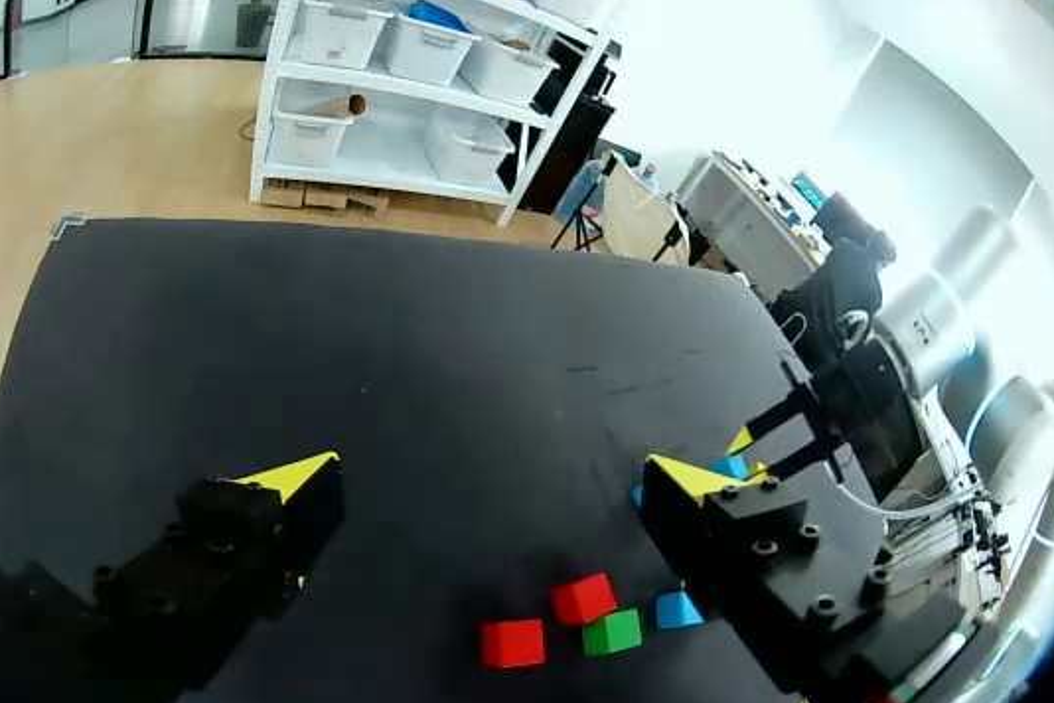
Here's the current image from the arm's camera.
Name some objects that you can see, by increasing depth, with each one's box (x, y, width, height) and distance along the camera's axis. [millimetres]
- red block: [482, 620, 63, 47]; 188 mm
- green block: [582, 610, 59, 46]; 211 mm
- red block: [551, 573, 67, 53]; 220 mm
- blue block: [655, 590, 50, 40]; 239 mm
- blue block: [709, 454, 39, 26]; 364 mm
- white metal shelf: [276, 55, 275, 73]; 1211 mm
- white plastic bin: [385, 14, 95, 71]; 1214 mm
- white plastic bin: [266, 109, 87, 59]; 1299 mm
- white plastic bin: [462, 38, 97, 69]; 1375 mm
- white plastic bin: [424, 107, 91, 79]; 1601 mm
- white metal shelf: [264, 118, 245, 87]; 1659 mm

